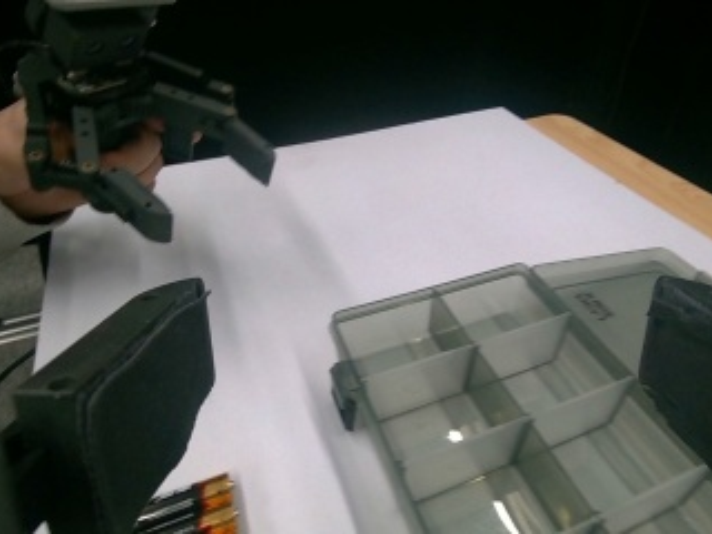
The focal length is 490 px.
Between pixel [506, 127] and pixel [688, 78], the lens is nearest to pixel [506, 127].
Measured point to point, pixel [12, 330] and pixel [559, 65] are 147.0 cm apart.
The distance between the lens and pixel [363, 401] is 23.2 cm.
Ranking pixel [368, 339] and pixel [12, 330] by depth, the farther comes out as pixel [12, 330].
